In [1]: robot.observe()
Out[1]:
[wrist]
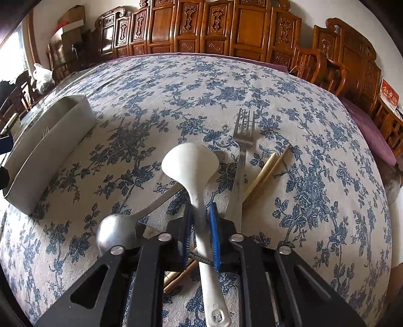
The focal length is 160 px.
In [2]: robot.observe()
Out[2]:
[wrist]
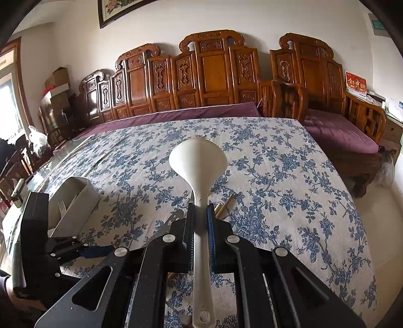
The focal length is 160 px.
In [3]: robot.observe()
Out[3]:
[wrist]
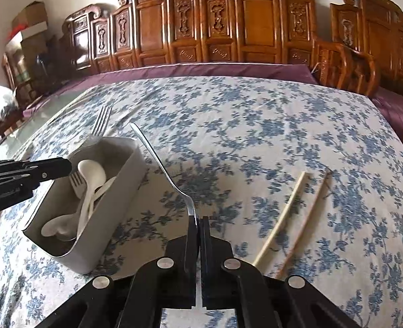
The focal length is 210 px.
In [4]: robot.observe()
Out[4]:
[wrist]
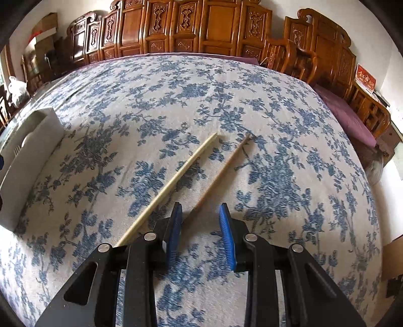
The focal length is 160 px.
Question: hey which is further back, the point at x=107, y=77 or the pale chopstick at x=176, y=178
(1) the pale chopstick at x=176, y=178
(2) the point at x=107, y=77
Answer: (2) the point at x=107, y=77

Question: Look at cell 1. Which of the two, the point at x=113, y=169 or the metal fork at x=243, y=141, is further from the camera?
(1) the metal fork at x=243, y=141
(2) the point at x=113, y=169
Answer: (1) the metal fork at x=243, y=141

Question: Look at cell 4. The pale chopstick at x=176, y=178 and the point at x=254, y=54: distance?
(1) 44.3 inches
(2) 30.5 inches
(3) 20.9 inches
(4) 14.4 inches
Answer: (1) 44.3 inches

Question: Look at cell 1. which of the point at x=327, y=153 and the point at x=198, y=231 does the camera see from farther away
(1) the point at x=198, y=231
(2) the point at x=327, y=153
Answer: (2) the point at x=327, y=153

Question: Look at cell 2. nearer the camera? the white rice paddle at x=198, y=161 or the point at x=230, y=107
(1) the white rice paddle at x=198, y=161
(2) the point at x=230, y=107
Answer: (1) the white rice paddle at x=198, y=161

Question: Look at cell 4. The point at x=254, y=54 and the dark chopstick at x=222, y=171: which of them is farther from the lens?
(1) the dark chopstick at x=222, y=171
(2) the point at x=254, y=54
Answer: (2) the point at x=254, y=54

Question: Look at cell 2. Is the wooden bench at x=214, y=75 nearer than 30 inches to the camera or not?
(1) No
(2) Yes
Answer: (1) No

